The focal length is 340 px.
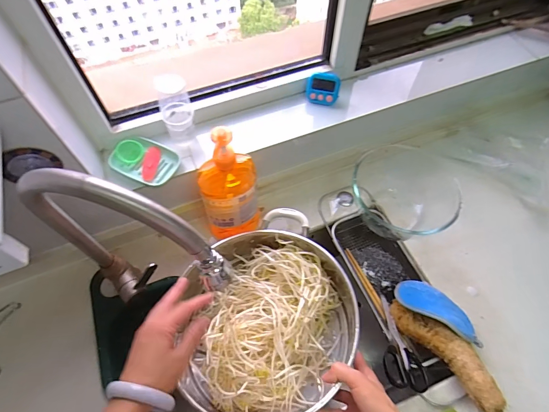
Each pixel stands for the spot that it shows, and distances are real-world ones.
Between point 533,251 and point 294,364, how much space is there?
0.554 metres

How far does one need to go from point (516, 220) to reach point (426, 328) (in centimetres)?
32.1

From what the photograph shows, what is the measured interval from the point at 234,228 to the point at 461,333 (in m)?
0.445

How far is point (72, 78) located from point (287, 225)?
464 millimetres

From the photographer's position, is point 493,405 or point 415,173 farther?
point 415,173

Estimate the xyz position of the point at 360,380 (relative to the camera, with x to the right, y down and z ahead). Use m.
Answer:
(0.108, 0.219, 0.431)

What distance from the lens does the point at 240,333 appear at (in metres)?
0.512

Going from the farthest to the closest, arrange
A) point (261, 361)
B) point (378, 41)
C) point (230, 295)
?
1. point (378, 41)
2. point (230, 295)
3. point (261, 361)

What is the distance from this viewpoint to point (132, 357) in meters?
0.392

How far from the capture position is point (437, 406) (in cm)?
55.8

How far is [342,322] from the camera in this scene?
0.575 m

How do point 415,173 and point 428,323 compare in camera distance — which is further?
point 415,173

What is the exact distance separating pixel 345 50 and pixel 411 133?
256 millimetres

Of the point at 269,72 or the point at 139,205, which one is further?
the point at 269,72

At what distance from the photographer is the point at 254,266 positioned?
587 millimetres

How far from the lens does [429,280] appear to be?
65.8 cm

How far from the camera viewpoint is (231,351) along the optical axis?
1.616ft

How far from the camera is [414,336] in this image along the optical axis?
59.7 cm

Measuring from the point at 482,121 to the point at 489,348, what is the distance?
1.598 ft

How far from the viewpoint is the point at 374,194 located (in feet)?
2.421

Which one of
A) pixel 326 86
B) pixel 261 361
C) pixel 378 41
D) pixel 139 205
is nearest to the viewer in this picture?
pixel 139 205

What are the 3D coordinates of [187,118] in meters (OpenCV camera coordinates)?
(-0.154, -0.154, 0.606)

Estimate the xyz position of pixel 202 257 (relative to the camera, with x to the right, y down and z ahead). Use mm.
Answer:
(-83, 60, 397)
